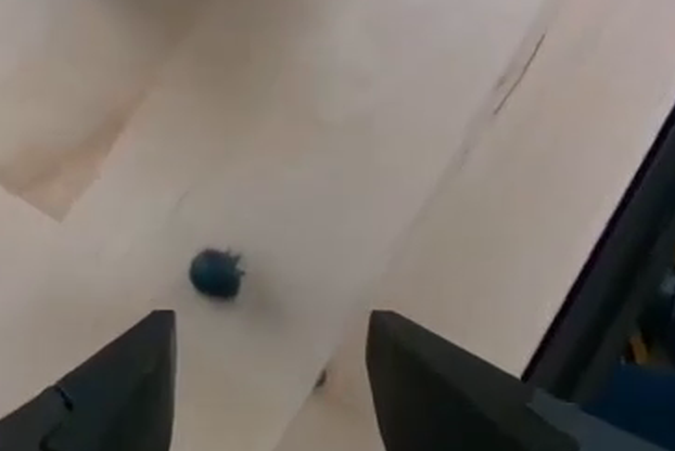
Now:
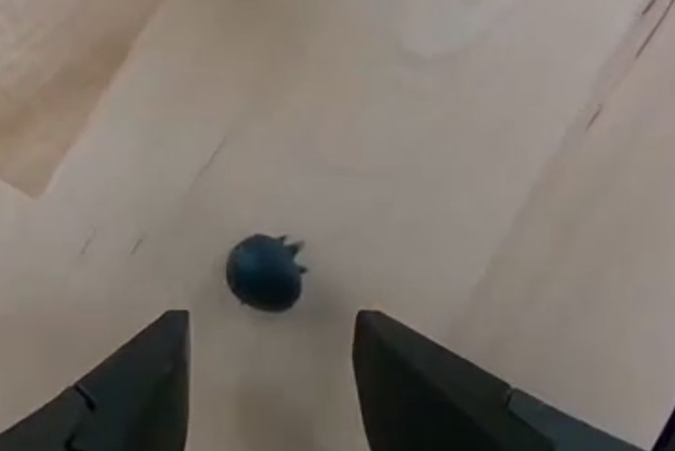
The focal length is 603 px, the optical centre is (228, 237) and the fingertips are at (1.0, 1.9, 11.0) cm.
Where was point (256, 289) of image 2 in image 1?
[209, 287]
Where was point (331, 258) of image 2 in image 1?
[265, 264]
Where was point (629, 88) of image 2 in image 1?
[488, 139]
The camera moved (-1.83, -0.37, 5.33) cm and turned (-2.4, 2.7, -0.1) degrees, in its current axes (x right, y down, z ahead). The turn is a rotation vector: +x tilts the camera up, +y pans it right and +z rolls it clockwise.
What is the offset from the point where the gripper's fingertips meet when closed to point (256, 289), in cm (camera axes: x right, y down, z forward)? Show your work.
In image 1: (209, 287)
Lens distortion: small
Corrected for the turn = (209, 287) rotated by (2.4, -2.7, 0.1) degrees = (181, 262)
Shift in x = 181 − 256 = -75 px
Pixels from centre = 181 − 228 = -47 px
Depth = (focal length × move right − pixels from centre × move ahead) / shift = (603 × (-1.83) − (-47) × 5.33) / (-75) = (-1103.49 − (-250.51)) / (-75) = -852.98 / (-75) = 11.4 cm
Right of the camera = (x − centre x) × depth / focal length = (256 − 228) × 11.4 / 603 = 0.5 cm
Down from the camera = (y − centre y) × depth / focal length = (289 − 237) × 11.4 / 603 = 1.0 cm
From the fingertips = (right, down, depth) − fingertips = (0.5, 1.0, 11.4) − (1.0, 1.9, 11.0) = (-0.5, -0.9, 0.4) cm
Is that point where the fingertips would close? maybe
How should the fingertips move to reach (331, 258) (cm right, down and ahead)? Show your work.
In image 1: (265, 264)
Lens distortion: small
Corrected for the turn = (265, 264) rotated by (2.4, -2.7, 0.1) degrees = (236, 239)
Shift in x = 236 − 331 = -95 px
Pixels from centre = 236 − 228 = 8 px
Depth = (focal length × move right − pixels from centre × move ahead) / shift = (603 × (-1.83) − 8 × 5.33) / (-95) = (-1103.49 − 42.64) / (-95) = -1146.13 / (-95) = 12.1 cm
Right of the camera = (x − centre x) × depth / focal length = (331 − 228) × 12.1 / 603 = 2.1 cm
Down from the camera = (y − centre y) × depth / focal length = (258 − 237) × 12.1 / 603 = 0.4 cm
From the fingertips = (right, down, depth) − fingertips = (2.1, 0.4, 12.1) − (1.0, 1.9, 11.0) = (1.1, -1.5, 1.1) cm
Is that point where the fingertips would close? maybe
